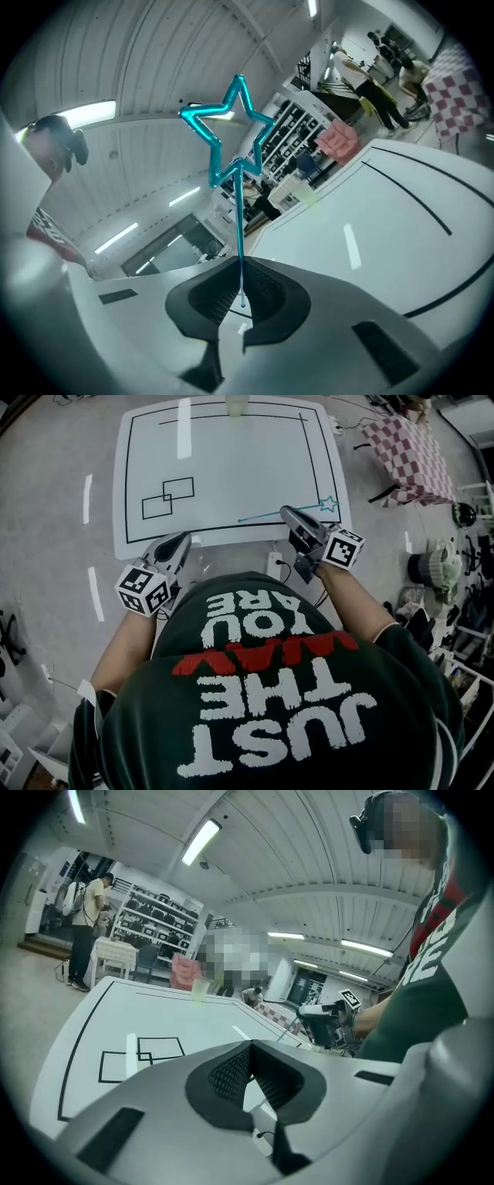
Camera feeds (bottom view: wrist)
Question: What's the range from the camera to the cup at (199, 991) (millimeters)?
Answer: 524

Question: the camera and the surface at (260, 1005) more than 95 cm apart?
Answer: yep

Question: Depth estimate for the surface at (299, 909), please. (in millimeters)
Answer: 2344

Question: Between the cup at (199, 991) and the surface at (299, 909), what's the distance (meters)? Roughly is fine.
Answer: 2.95

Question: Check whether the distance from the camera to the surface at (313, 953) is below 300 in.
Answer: yep

